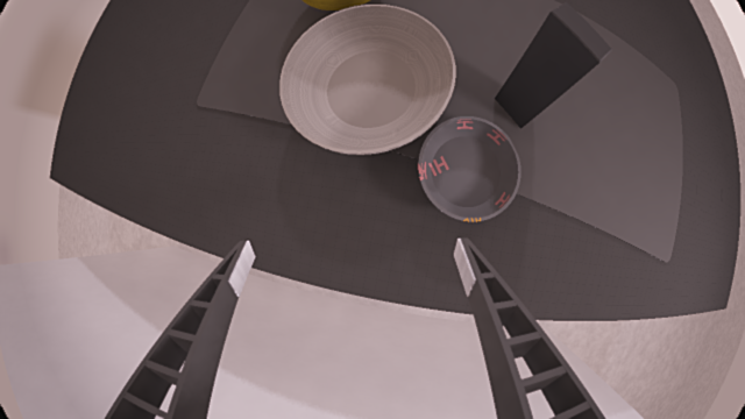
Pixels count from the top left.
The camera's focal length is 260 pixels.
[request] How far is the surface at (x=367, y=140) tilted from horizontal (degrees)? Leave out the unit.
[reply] 38
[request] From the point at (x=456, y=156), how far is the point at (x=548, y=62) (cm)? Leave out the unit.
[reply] 11
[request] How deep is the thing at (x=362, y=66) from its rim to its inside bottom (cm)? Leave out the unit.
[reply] 4
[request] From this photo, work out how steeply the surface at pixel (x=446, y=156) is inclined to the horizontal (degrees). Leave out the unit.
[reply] 0
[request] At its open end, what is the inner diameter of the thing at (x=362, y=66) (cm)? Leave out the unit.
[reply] 14
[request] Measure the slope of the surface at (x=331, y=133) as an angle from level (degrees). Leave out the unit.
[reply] 41
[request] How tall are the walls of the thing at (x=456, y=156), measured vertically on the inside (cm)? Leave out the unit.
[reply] 2
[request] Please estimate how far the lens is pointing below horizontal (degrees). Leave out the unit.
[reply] 81
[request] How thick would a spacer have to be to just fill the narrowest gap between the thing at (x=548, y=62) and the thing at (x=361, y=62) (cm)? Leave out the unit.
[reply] 4
